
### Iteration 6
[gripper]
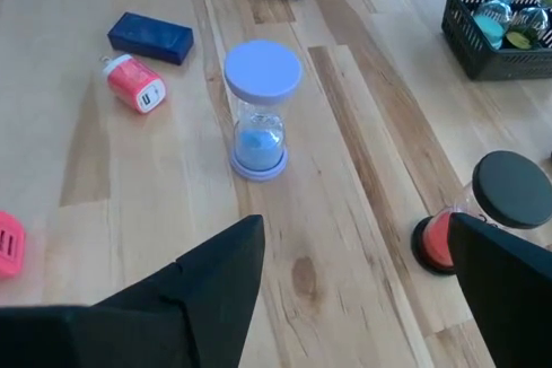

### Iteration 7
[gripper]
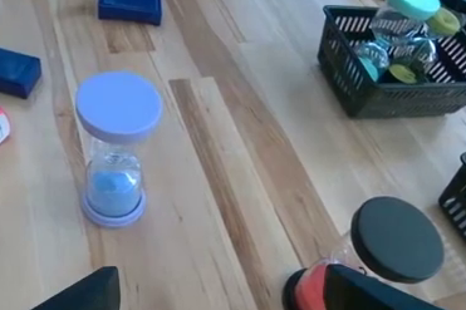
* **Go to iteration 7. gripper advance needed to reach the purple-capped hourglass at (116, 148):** 13 cm
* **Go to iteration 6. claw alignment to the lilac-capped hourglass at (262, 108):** left: 5 cm, up: 1 cm
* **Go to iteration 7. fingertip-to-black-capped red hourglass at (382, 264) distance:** 11 cm
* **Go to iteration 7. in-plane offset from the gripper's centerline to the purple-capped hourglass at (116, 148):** left: 5 cm, up: 1 cm
